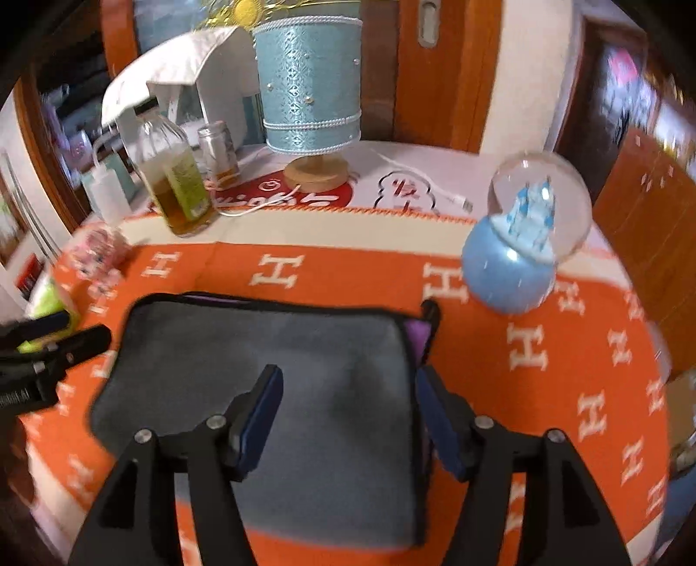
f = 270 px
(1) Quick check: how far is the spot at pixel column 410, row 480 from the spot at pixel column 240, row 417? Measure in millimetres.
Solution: 126 mm
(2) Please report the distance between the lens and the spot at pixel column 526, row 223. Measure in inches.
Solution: 7.1 in
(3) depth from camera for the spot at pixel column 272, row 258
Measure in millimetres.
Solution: 284 mm
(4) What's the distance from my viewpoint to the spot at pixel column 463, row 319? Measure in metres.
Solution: 0.235 m
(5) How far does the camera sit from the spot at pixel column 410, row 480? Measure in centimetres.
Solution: 14.0 cm
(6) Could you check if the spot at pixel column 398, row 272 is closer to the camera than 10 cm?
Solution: no
